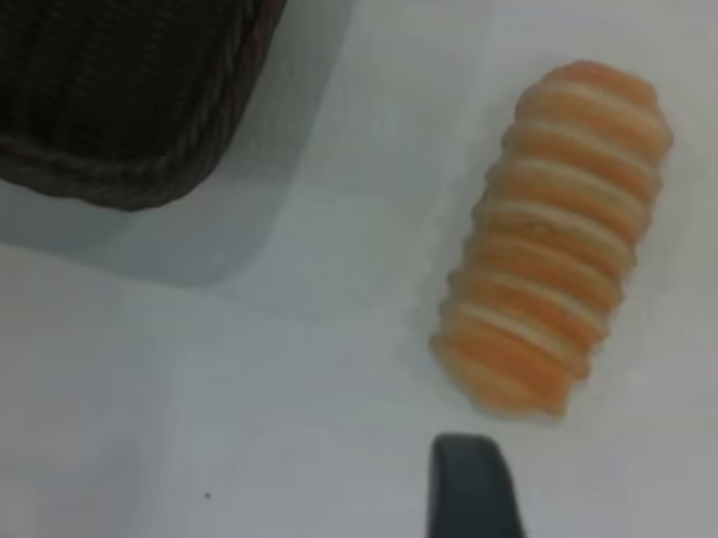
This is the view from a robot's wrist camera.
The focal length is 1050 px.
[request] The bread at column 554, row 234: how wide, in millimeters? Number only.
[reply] 63
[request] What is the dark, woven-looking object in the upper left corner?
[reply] It looks like a basket.
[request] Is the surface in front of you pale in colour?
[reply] Yes, the surface is pale.
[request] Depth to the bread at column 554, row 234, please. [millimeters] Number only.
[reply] 394
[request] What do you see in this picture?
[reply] A ridged, golden-orange piece of bread lies on a pale surface, with part of a dark woven basket at the upper left and a dark gripper finger at the bottom edge.
